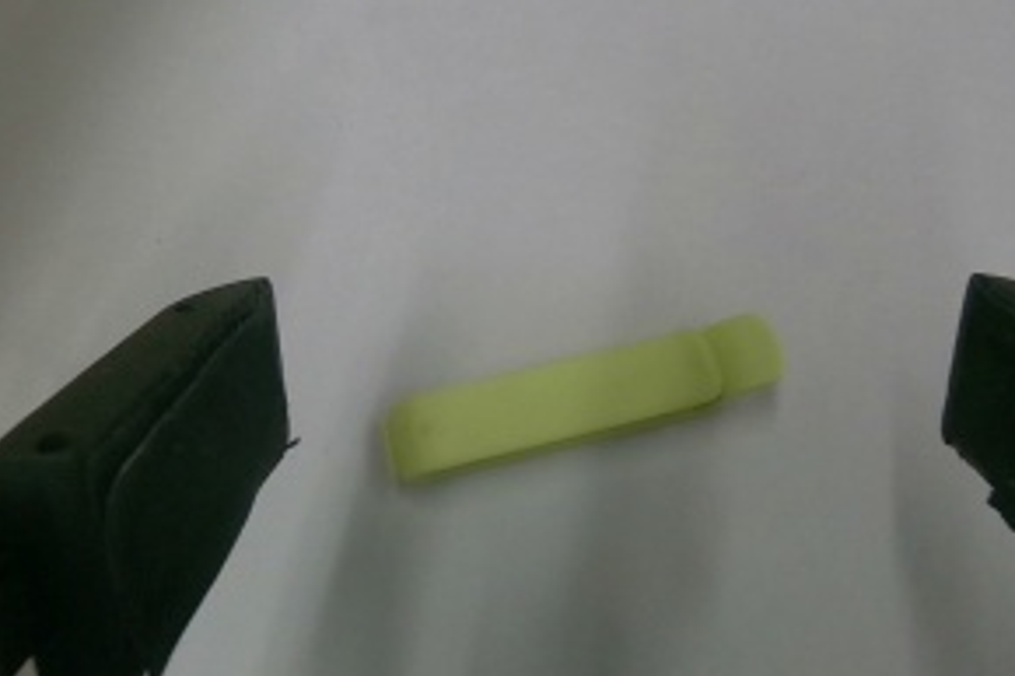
From end to end, how long is the small lime-green plastic strip? I need it in cm.
7.4 cm

Estimate the distance from the camera to the small lime-green plastic strip. I need it in cm.
13.1 cm

Before I pick it up, is the small lime-green plastic strip wider than 3 cm? Answer yes or no.
No

